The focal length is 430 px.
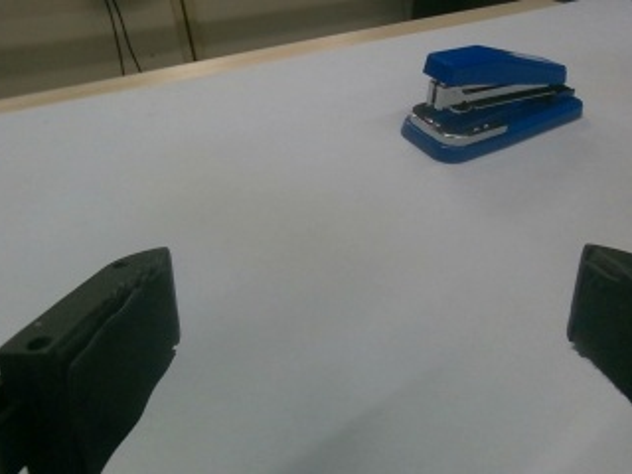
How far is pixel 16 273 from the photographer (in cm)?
21.2

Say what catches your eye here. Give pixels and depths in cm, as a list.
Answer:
- stapler (490,97): 27.8 cm

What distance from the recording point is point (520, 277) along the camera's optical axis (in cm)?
19.8

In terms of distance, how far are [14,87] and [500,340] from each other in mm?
1436

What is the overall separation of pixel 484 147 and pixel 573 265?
0.333 ft

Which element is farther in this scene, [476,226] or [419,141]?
[419,141]

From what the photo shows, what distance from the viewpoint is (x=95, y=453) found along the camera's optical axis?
2.58 inches

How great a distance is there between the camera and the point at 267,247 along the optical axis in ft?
0.720

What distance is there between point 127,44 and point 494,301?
1.381 m

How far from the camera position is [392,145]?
0.949 feet

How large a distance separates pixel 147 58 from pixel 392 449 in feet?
4.836

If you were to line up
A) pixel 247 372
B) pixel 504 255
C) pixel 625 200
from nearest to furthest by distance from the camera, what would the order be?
pixel 247 372 < pixel 504 255 < pixel 625 200

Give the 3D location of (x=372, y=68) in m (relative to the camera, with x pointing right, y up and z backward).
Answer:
(0.051, 0.154, -0.388)

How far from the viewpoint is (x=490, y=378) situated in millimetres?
161

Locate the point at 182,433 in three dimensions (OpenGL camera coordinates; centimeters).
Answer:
(-4.7, -6.9, -15.1)

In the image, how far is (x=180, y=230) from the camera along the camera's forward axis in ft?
0.760

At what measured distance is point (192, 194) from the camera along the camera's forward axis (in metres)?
0.255

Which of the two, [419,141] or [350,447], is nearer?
[350,447]
